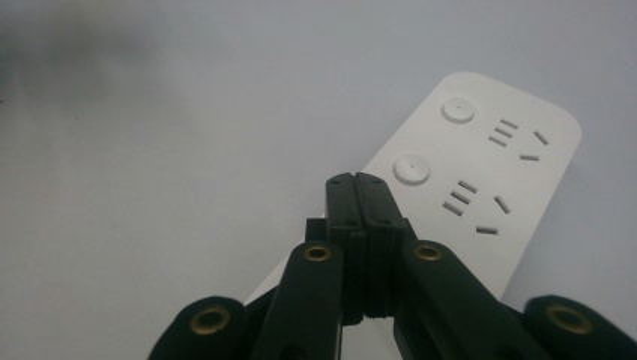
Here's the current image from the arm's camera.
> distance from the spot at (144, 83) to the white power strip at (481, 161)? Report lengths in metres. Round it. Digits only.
0.22
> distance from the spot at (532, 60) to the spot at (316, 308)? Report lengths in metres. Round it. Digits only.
0.25
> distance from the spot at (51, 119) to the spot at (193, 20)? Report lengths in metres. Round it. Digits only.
0.13
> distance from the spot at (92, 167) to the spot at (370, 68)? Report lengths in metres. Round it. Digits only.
0.19
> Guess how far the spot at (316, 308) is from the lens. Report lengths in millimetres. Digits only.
56
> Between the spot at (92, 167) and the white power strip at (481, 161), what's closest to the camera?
white power strip at (481, 161)
